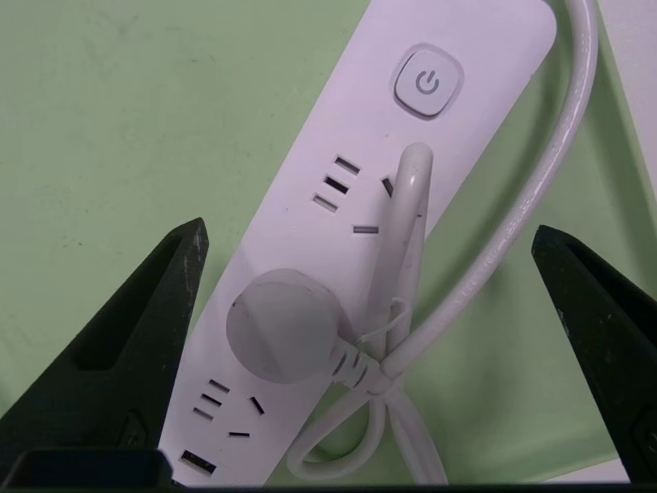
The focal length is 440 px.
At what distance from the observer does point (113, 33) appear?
0.512ft

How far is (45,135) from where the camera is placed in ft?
0.549

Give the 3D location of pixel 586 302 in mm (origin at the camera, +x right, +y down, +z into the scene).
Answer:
(57, 12, 96)

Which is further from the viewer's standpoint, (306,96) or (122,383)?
(306,96)

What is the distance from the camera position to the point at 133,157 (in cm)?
16.5

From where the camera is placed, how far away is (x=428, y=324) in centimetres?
13.1

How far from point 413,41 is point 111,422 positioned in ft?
0.363

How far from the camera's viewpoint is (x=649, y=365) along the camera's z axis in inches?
2.97

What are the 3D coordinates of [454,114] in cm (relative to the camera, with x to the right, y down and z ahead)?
(3.5, -3.6, 12.0)

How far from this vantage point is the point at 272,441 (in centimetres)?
15.1

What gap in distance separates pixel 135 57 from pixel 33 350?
0.130 m

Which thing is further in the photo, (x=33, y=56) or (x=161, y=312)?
(x=33, y=56)

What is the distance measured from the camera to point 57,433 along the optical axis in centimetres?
6.4

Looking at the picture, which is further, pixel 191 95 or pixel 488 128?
pixel 191 95

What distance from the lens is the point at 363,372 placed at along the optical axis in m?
0.126

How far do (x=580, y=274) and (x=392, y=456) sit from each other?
4.76 inches

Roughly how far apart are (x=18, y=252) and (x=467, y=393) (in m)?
0.189

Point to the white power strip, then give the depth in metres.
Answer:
(341, 137), 0.125 metres
